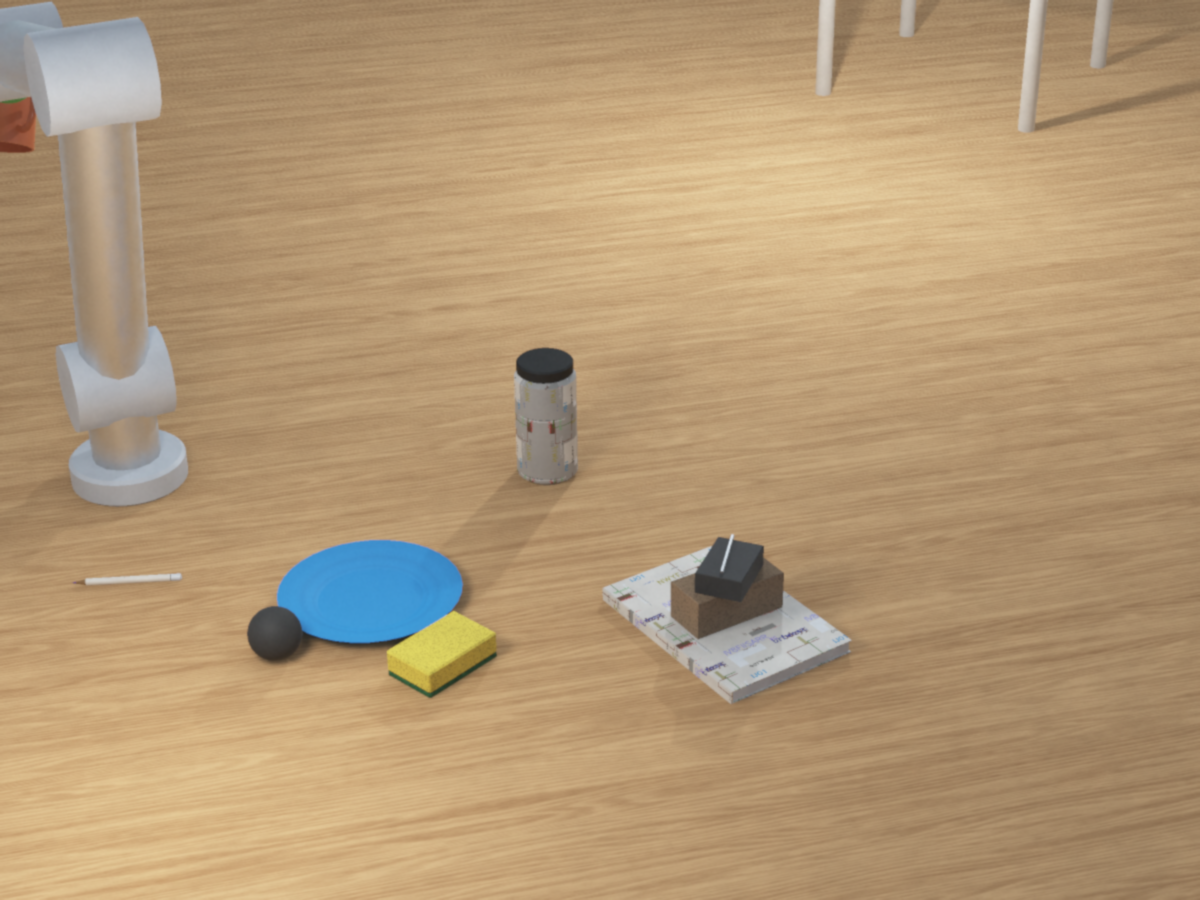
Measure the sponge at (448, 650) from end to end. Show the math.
Actual size ≈ 10.6 cm
Opposite edges: (398, 680), (486, 628)
Size in the image = √((486 − 398)² + (680 − 628)²) = 102 px
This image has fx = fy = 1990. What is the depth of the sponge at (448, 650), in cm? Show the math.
Depth = focal length × actual size / size in the image = 1990 × 10.6 / 102 = 206.8 cm
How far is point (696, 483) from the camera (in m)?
2.377
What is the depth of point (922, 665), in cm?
205.2
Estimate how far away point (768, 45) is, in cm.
380.1
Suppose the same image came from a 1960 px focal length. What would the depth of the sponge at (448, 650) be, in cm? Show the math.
Depth = focal length × actual size / size in the image = 1960 × 10.6 / 102 = 203.7 cm
